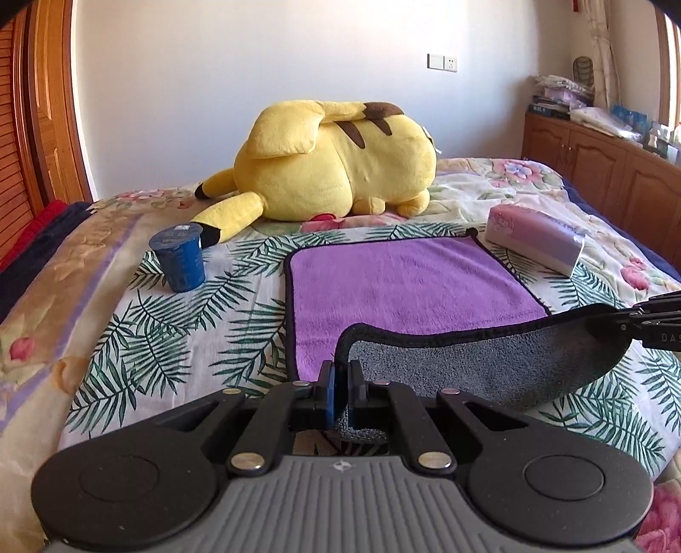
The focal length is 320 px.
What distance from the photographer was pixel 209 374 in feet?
0.819

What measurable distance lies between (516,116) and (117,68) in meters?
2.188

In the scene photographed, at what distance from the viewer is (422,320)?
0.990ft

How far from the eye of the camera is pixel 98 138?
3.715ft

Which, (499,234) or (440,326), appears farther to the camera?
(499,234)

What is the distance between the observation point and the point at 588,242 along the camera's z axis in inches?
20.15

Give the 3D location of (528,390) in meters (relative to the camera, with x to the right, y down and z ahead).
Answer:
(0.125, 0.064, 0.180)

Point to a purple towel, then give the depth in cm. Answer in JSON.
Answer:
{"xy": [400, 280], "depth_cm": 35.8}

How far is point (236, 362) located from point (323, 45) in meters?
1.503

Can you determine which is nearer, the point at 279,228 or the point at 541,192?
the point at 279,228

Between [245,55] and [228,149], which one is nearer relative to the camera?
[245,55]

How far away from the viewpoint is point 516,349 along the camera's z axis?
0.640ft

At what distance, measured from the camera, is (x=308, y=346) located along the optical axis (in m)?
0.271

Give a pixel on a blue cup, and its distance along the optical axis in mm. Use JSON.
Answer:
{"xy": [181, 261], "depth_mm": 327}

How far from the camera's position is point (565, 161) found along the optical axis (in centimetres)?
123.3

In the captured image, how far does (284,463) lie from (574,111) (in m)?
1.842

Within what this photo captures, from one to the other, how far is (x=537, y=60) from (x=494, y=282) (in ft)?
6.192

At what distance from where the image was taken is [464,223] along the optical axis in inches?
19.90

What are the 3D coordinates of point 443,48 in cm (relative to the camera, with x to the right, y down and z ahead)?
(51.0, -125.7, 119.1)

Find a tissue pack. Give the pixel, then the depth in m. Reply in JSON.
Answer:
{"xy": [536, 242], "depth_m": 0.394}

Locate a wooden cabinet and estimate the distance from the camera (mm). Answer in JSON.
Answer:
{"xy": [596, 170], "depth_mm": 1045}

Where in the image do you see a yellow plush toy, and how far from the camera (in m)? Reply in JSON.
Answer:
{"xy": [336, 166], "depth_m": 0.517}
